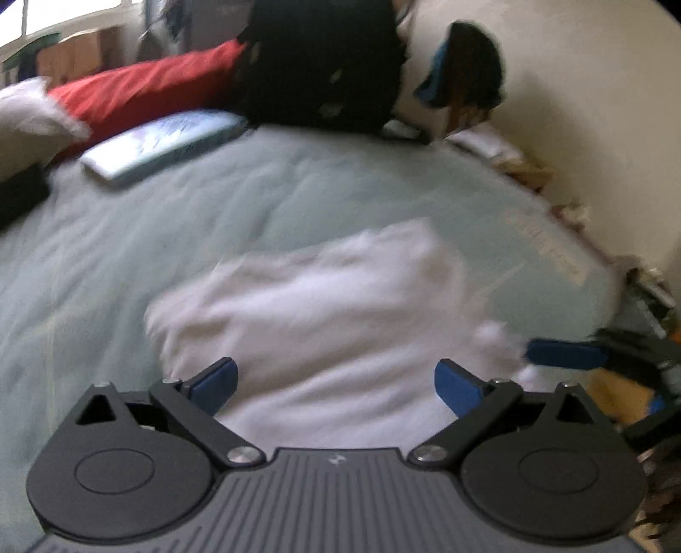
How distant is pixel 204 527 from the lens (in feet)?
0.12

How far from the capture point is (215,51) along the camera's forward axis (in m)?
0.63

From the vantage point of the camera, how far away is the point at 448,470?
0.06 metres

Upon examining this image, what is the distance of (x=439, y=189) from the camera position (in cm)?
43.8

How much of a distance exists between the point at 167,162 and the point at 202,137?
7.7cm

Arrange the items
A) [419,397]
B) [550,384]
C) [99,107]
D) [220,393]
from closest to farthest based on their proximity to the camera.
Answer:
[220,393]
[419,397]
[550,384]
[99,107]

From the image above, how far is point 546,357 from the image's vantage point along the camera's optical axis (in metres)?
0.18

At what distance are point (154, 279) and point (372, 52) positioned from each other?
57.6 cm

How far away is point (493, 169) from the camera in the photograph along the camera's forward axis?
22.76 inches

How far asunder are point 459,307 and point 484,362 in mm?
45

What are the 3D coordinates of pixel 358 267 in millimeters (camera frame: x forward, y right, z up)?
(231, 15, 14)

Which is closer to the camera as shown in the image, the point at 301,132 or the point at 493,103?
the point at 301,132

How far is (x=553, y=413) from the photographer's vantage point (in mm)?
65

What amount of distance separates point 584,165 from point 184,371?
1612mm

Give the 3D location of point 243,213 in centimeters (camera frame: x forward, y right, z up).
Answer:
(31.5, -9.8, 7.6)

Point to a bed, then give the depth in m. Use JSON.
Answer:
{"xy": [128, 263], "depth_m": 0.244}

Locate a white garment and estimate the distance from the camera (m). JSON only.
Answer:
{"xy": [324, 305], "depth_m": 0.203}

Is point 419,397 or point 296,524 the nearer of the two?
point 296,524

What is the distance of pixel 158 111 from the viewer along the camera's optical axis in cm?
53.4

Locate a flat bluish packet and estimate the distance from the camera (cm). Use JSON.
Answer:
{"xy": [166, 144], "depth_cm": 41.1}
